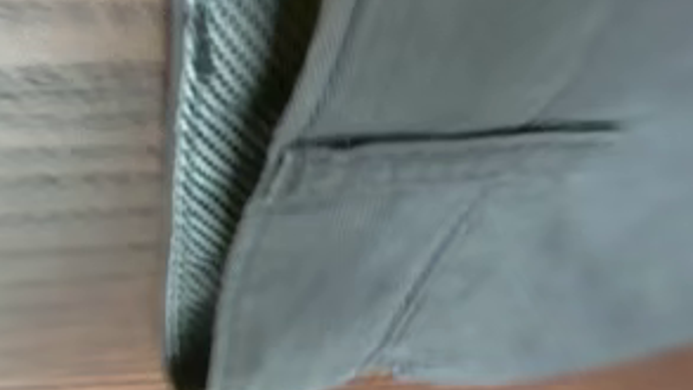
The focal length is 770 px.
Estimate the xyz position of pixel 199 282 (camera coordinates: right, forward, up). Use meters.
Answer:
(-0.027, 0.137, -0.016)

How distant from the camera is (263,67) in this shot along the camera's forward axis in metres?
0.11

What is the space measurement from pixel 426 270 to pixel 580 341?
0.253 feet

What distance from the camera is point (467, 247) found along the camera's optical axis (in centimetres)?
16.5

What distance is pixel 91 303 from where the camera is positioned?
0.13m

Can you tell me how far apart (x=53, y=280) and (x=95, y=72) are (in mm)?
41

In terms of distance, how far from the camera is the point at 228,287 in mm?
141

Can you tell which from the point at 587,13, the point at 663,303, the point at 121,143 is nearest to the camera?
the point at 121,143

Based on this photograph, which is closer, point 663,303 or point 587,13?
point 587,13

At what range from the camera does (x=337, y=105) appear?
12.1 cm

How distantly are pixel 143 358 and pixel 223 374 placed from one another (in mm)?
20

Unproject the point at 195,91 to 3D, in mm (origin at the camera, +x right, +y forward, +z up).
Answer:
(-22, 108, 15)

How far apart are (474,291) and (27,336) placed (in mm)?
98

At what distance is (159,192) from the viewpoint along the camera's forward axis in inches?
4.65

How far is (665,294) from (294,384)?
0.11 m

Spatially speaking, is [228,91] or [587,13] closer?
[228,91]

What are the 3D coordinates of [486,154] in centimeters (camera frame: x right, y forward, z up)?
(2.4, 14.6, 0.7)

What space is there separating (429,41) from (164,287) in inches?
2.40

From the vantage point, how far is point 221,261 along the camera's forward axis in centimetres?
13.5

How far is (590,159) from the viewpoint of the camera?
0.16 meters

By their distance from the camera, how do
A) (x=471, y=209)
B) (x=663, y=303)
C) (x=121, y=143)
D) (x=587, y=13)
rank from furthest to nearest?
(x=663, y=303) > (x=471, y=209) > (x=587, y=13) > (x=121, y=143)

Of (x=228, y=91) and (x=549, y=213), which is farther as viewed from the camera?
(x=549, y=213)

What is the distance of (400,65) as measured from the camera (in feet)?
0.40
